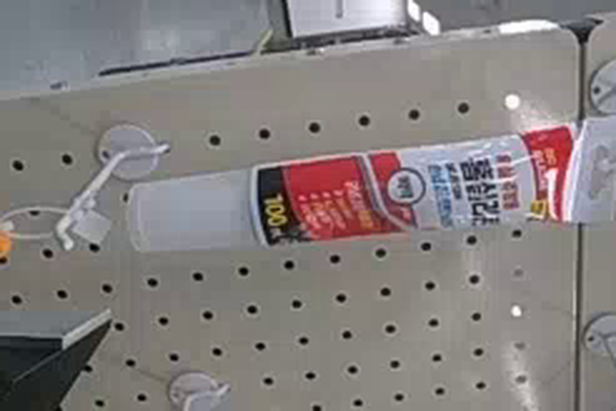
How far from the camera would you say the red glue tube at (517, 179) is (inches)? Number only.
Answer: 8.6
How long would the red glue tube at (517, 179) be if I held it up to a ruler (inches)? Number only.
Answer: 8.0
